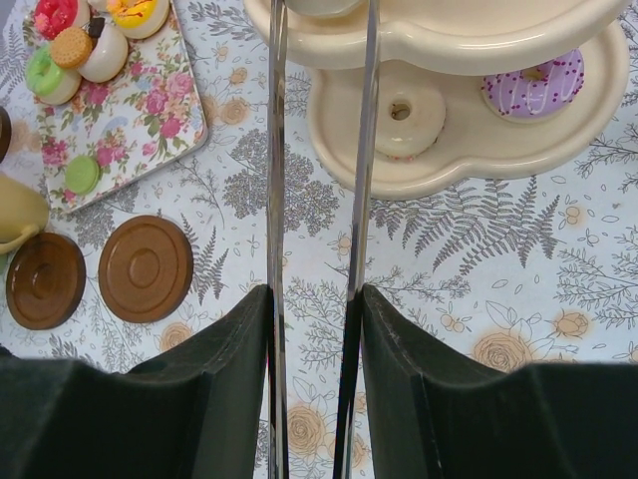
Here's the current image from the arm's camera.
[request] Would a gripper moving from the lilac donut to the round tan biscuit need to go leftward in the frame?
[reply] Yes
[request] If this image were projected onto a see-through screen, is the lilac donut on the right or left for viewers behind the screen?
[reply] Left
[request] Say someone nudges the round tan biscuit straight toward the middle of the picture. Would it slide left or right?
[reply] Right
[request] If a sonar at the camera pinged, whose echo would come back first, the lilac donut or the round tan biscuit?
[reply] The lilac donut
